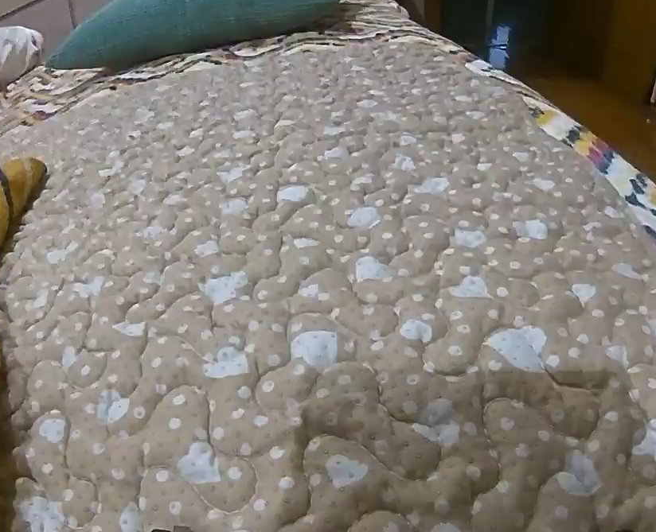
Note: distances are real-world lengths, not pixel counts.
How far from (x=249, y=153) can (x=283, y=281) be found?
11.9 centimetres

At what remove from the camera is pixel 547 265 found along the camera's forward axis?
0.15 metres

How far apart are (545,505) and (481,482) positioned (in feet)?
0.05

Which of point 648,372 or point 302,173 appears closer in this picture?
point 648,372

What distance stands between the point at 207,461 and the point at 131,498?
0.02 m

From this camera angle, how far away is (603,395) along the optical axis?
10.6 centimetres

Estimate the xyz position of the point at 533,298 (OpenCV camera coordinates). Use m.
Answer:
(0.062, 0.008, 0.140)

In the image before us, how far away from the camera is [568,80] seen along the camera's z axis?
7.421 ft

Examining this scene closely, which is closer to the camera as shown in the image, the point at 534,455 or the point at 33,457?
the point at 534,455

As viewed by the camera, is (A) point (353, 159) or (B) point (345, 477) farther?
(A) point (353, 159)

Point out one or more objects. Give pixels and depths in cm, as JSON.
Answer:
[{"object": "quilted bed cover", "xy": [402, 291], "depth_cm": 15.5}]

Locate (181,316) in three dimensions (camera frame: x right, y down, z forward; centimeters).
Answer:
(-4.9, 1.5, 16.0)

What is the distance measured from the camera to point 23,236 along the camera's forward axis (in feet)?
0.74

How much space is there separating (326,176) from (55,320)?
0.13 m

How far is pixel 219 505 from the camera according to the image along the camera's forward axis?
4.06 inches

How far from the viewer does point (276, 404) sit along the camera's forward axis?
0.410ft

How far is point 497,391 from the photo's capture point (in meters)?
0.12

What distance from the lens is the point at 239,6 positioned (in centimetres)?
56.9
